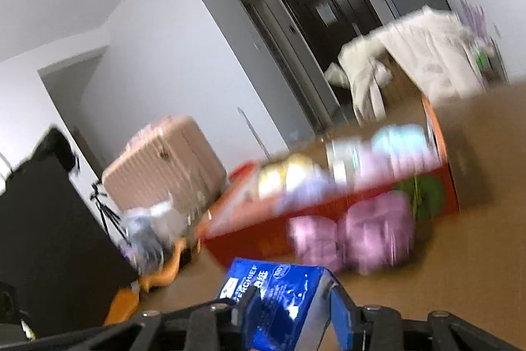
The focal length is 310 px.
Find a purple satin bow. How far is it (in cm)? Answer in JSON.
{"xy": [373, 236], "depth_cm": 26.3}
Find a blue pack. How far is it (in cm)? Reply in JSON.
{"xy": [294, 317], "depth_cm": 13.7}
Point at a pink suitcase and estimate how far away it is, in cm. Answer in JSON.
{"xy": [171, 157], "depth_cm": 67.8}
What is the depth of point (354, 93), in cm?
110.6
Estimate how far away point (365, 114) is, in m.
1.105
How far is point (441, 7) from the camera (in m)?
2.128
